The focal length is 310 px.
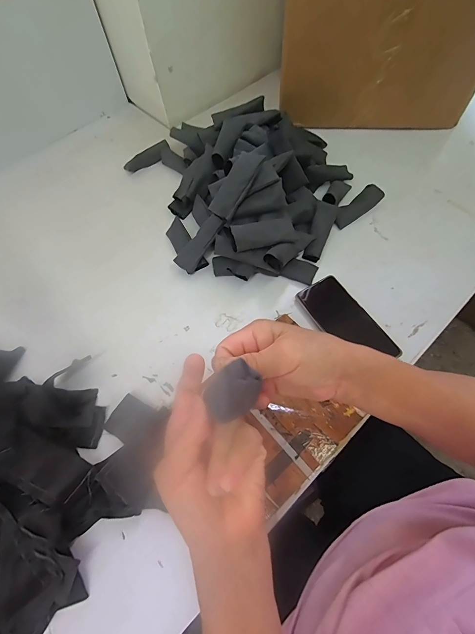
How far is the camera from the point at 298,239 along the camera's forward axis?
47.9 centimetres

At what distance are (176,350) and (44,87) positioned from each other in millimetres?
657

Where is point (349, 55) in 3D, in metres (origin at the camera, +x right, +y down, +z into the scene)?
(0.205, -0.479, 0.561)

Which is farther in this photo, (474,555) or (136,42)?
(136,42)

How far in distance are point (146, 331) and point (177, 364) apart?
3.12 inches

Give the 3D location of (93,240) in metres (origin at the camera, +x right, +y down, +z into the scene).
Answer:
(-0.282, -0.151, 0.601)

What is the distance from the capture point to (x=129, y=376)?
45.7cm

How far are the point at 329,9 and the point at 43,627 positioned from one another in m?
0.937

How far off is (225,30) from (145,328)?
26.71 inches

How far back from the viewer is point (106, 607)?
341 mm

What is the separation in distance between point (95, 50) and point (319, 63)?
0.486 m

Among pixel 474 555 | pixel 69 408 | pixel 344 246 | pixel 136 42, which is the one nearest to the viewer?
pixel 474 555

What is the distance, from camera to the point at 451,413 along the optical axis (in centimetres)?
25.7

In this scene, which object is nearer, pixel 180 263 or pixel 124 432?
pixel 124 432

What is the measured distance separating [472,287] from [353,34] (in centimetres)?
47.8

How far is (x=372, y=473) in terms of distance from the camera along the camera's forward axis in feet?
1.771

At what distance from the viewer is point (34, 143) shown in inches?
27.63

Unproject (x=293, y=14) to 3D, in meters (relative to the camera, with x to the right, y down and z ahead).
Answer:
(0.097, -0.528, 0.535)

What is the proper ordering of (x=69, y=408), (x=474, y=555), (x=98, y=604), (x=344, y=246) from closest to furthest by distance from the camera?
(x=474, y=555) → (x=98, y=604) → (x=69, y=408) → (x=344, y=246)

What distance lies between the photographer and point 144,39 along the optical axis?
0.577 metres

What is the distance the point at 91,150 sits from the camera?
0.701m

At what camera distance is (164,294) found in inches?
20.28

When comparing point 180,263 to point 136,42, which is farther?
point 136,42
